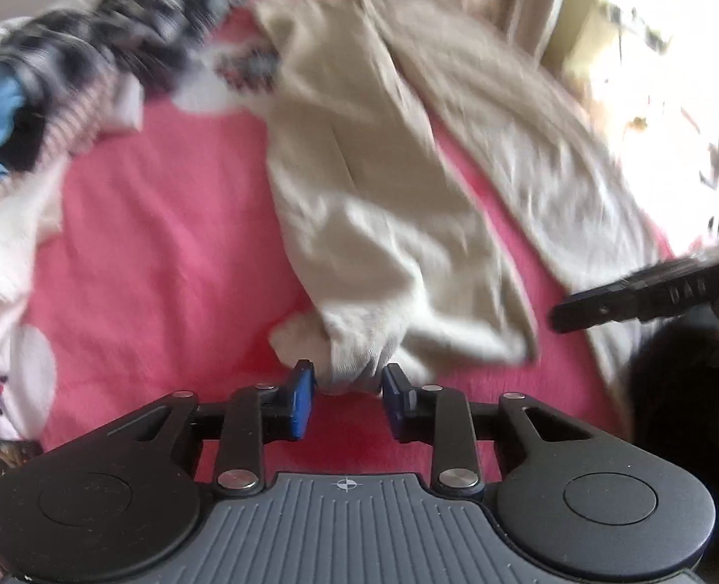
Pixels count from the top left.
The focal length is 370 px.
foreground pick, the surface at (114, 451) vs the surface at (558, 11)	surface at (114, 451)
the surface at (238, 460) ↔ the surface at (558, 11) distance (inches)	75
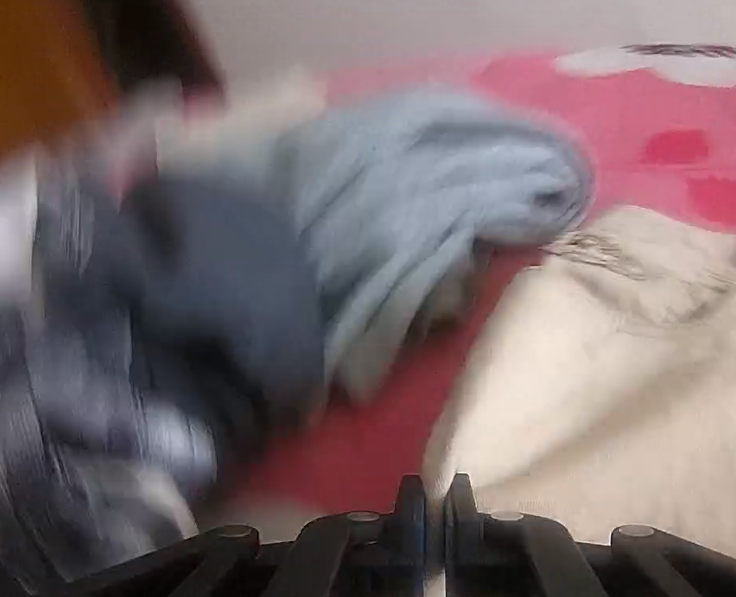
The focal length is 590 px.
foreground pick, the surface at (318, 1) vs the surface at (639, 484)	surface at (639, 484)
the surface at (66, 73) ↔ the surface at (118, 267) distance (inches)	81
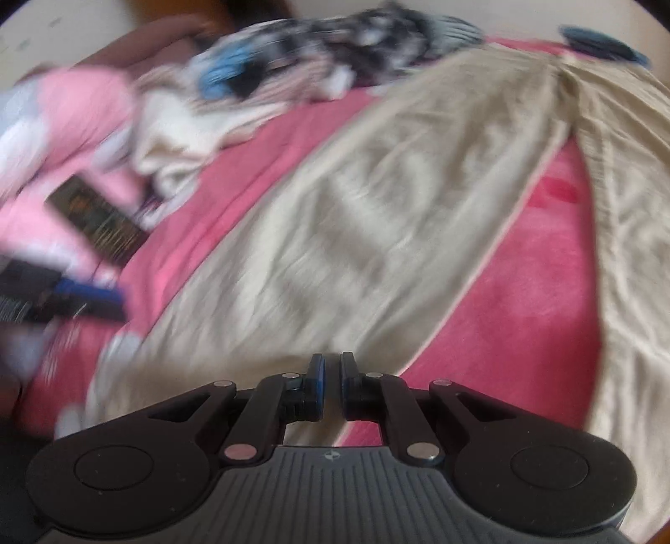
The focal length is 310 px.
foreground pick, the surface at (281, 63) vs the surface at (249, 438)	surface at (249, 438)
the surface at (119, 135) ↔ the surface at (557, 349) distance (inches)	20
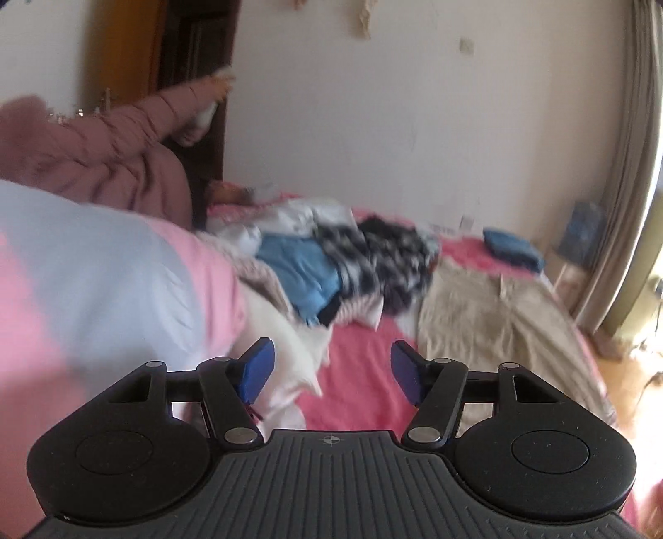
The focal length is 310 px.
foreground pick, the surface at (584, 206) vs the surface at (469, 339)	surface at (469, 339)
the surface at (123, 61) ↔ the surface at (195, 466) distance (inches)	88
